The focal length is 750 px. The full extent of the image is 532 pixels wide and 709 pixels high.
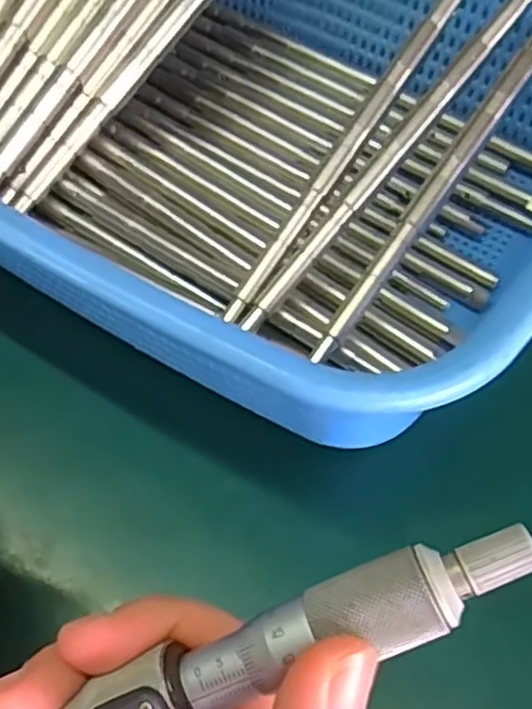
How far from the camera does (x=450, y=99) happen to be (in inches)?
10.76

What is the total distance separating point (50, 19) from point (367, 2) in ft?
0.44

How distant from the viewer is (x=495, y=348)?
20.2 centimetres

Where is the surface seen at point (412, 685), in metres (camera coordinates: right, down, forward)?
(0.049, 0.111, 0.236)

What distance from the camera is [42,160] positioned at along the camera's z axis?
299 mm

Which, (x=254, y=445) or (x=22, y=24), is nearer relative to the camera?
(x=254, y=445)

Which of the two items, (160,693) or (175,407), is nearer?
(160,693)

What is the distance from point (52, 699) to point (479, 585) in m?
0.09

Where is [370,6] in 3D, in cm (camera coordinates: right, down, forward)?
(4.4, -14.5, 34.5)

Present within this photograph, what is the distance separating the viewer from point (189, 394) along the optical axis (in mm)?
278

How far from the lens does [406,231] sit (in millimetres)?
254

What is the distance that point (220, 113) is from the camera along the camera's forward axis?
0.35m

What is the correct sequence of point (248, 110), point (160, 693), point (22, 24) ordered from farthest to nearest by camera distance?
point (248, 110) > point (22, 24) > point (160, 693)

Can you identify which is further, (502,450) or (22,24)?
(22,24)

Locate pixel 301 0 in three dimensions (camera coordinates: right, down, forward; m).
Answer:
(0.016, -0.155, 0.362)

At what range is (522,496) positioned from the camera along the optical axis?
0.25 metres

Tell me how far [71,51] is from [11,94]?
2.8 centimetres

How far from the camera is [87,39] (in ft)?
0.99

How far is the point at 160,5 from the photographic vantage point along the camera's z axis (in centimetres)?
31.0

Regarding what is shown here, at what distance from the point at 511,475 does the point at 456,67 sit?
0.459 ft

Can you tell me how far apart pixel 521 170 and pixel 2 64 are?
0.21 metres

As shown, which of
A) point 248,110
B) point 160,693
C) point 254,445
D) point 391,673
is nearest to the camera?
point 160,693
